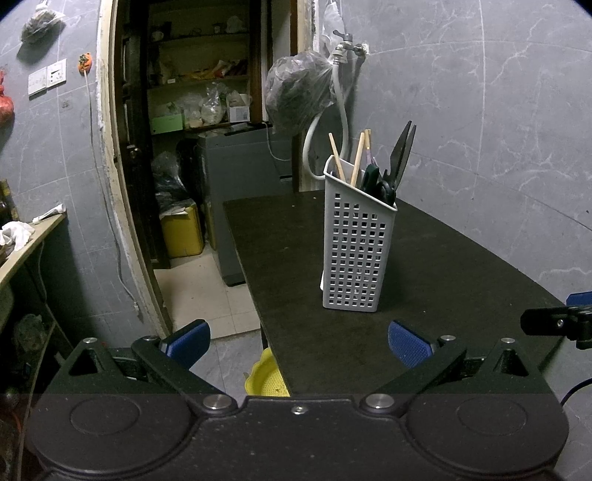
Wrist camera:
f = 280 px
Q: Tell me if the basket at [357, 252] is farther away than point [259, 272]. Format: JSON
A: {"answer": false}
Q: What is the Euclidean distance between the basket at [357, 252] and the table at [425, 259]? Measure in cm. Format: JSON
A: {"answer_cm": 22.7}
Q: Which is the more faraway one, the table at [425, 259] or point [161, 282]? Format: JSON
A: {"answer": "point [161, 282]"}
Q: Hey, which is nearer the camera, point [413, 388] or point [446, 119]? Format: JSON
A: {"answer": "point [413, 388]"}
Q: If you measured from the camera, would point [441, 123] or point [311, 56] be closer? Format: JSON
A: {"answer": "point [441, 123]"}
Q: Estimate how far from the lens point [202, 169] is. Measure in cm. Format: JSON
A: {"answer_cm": 135.2}
